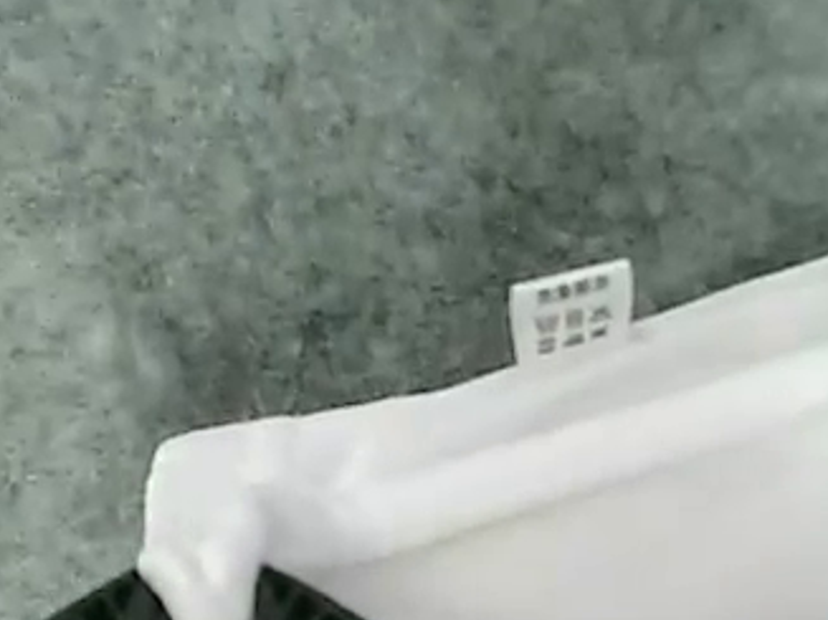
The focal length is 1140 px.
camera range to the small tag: 146mm
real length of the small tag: 15mm
